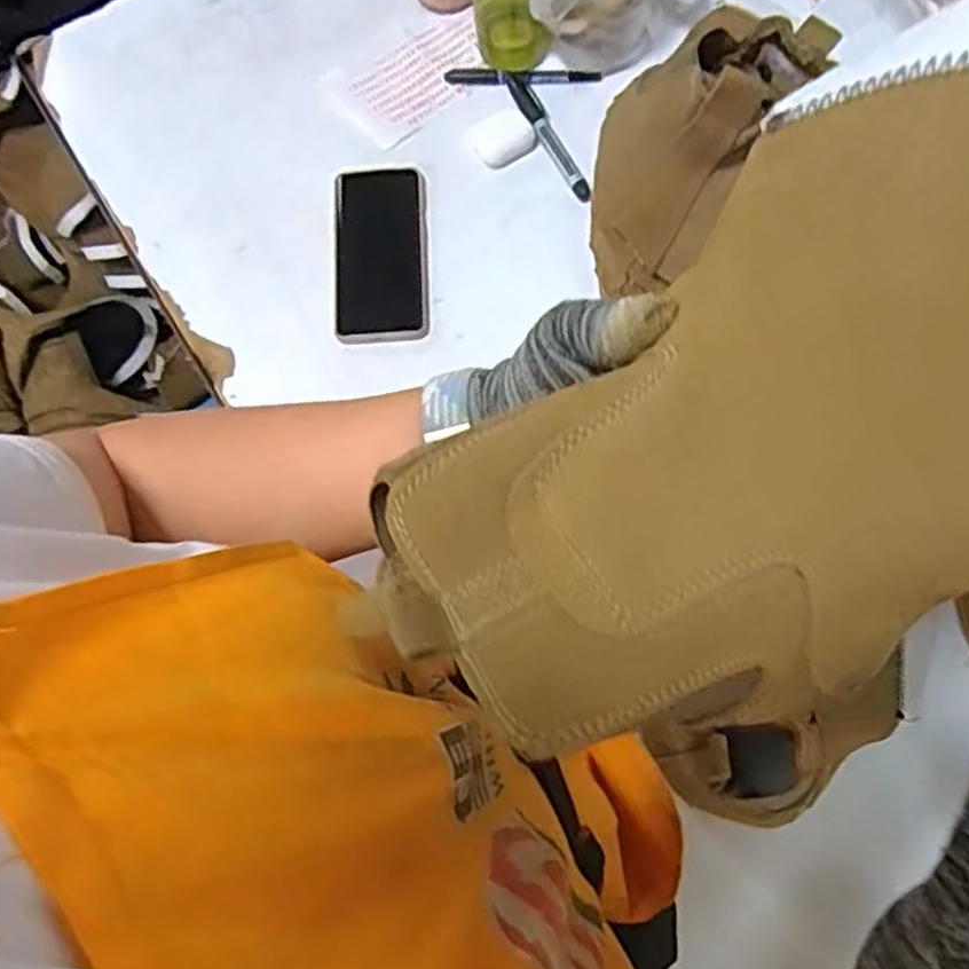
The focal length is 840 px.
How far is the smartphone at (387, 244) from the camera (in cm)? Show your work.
Edge pixels: (382, 168), (381, 342)
Real size across the line of sight ≈ 15.2 cm
Size in pixels = √((382 − 381)² + (342 − 168)²) = 174 px
Depth = focal length × real size / size in pixels = 840 × 15.2 / 174 = 73.4 cm
